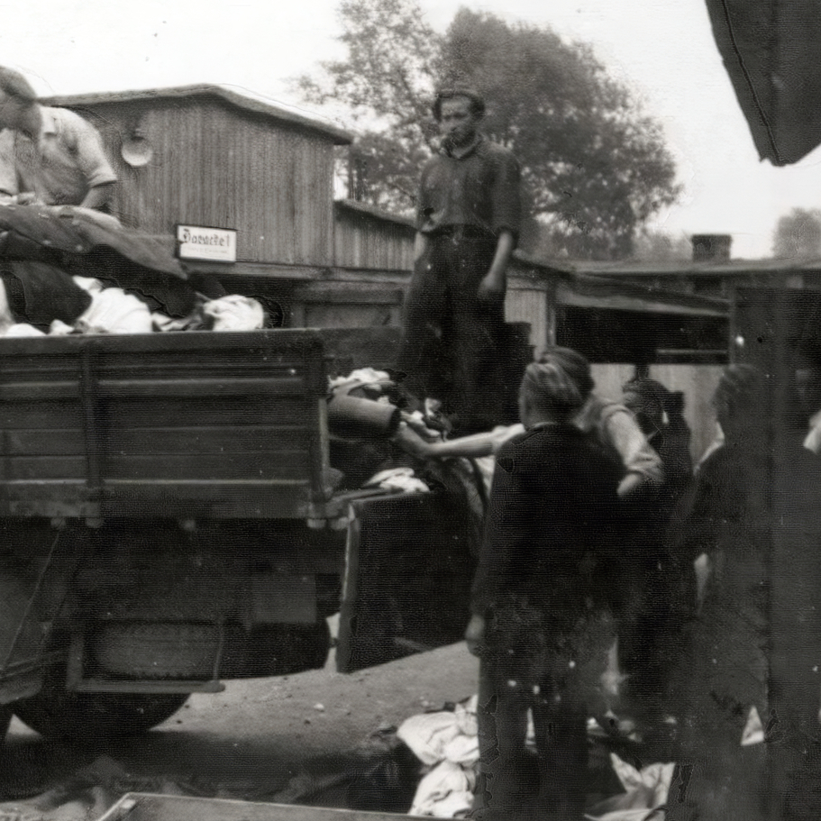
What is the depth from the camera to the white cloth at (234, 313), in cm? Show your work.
Opposite edges: (204, 313), (264, 312)
Physical size across the view ≈ 24.0 cm
Apparent size = √((264 − 204)² + (313 − 312)²) = 60 px
Focal length ≈ 1520 px
Distance = focal length × physical size ÷ apparent size = 1520 × 24.0 ÷ 60 = 608.0 cm
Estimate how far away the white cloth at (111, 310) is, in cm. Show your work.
Opposite edges: (78, 318), (152, 318)
Physical size across the view ≈ 28.6 cm
Apparent size = 152 − 78 = 74 px
Distance = focal length × physical size ÷ apparent size = 1520 × 28.6 ÷ 74 = 587.5 cm
